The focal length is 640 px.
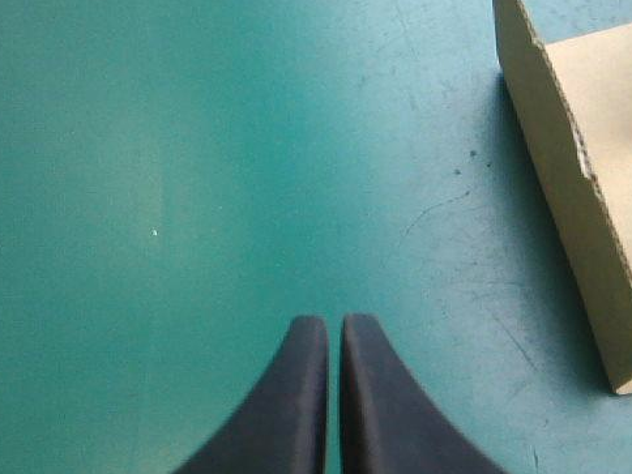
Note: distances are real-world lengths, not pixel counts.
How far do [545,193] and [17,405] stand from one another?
296mm

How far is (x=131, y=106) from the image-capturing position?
16.14 inches

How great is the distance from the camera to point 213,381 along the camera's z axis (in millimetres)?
333

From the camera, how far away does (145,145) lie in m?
0.397

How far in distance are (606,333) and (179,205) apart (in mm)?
233

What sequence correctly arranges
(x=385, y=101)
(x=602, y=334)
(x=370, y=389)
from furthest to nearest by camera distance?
(x=385, y=101)
(x=602, y=334)
(x=370, y=389)

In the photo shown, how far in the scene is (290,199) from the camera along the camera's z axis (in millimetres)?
362

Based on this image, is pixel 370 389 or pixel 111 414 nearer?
pixel 370 389

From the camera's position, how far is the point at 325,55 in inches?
15.52

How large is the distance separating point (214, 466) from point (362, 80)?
33.3cm

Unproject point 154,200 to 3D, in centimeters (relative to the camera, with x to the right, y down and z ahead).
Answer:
(-9.4, -2.2, 38.0)

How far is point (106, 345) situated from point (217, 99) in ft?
0.518

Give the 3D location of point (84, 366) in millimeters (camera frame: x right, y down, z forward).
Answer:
(-122, 68, 351)

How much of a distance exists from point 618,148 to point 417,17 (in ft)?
0.468

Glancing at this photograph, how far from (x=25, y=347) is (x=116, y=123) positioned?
14.3 cm

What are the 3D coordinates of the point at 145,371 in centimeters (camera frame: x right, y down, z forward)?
(-8.8, 6.9, 34.3)

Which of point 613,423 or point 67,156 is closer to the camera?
point 613,423

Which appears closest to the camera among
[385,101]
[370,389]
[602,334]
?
[370,389]

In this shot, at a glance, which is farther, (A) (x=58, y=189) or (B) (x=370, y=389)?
(A) (x=58, y=189)

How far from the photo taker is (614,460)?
28.3cm

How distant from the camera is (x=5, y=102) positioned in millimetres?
433

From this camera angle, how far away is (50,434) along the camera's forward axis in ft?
1.121

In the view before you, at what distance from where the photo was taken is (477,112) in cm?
35.8
